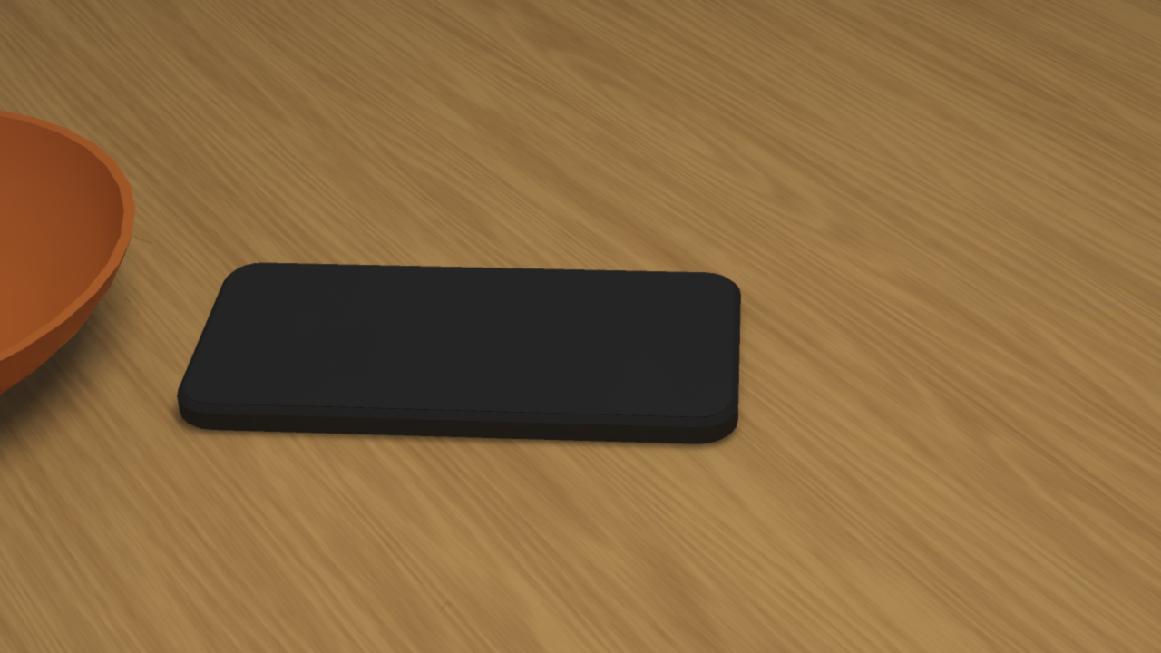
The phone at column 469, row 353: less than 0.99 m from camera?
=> Yes.
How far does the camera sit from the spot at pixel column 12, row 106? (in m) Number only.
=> 0.643
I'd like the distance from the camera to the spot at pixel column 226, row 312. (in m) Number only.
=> 0.524
